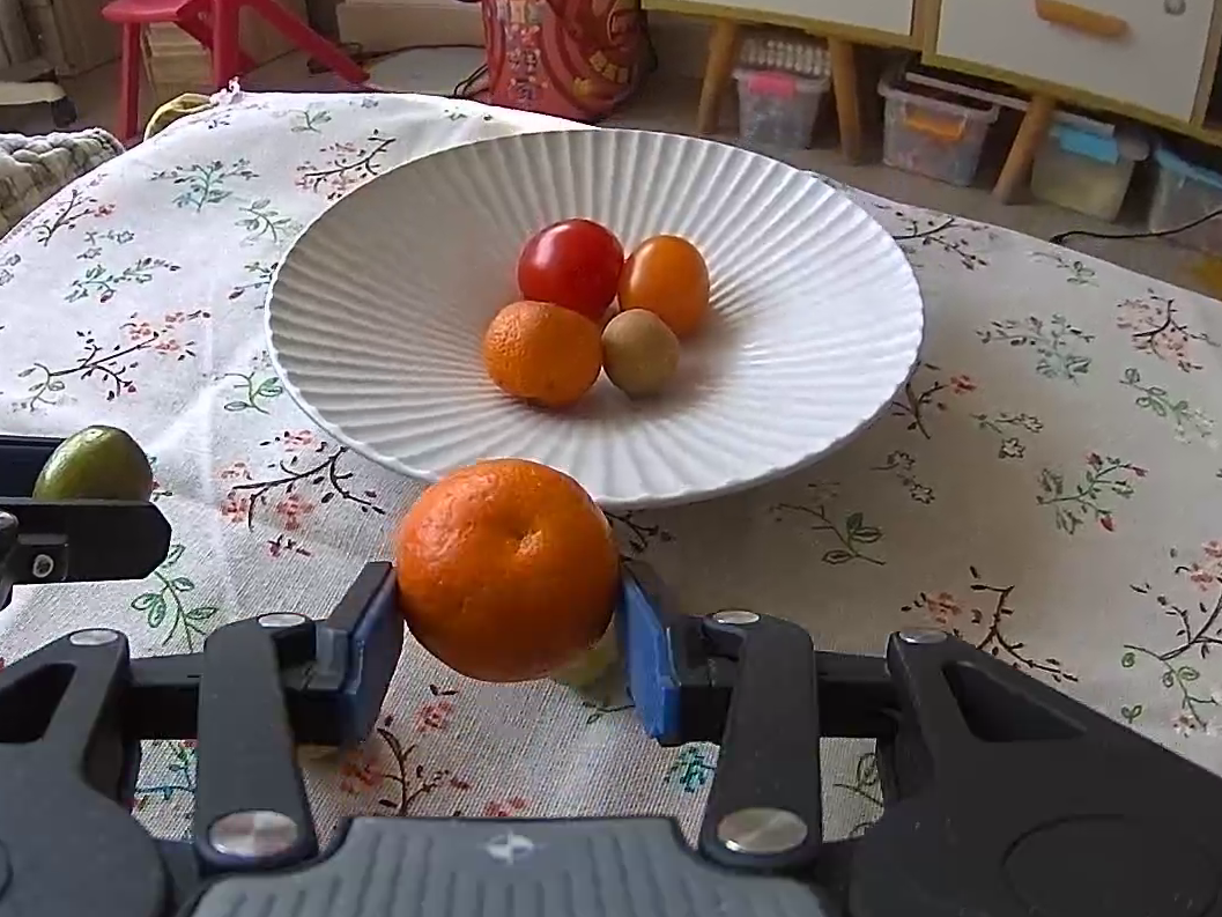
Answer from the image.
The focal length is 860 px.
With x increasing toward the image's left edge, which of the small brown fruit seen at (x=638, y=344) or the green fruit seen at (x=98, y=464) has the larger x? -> the green fruit
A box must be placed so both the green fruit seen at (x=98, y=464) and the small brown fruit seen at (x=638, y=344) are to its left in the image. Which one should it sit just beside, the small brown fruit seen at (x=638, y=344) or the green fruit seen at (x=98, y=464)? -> the small brown fruit
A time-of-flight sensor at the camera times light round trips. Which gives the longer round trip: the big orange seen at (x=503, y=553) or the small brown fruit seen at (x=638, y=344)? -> the small brown fruit
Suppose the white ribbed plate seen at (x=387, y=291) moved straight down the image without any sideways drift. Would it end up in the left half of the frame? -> yes
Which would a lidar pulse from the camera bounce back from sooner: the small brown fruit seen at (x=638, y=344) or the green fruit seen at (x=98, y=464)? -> the green fruit
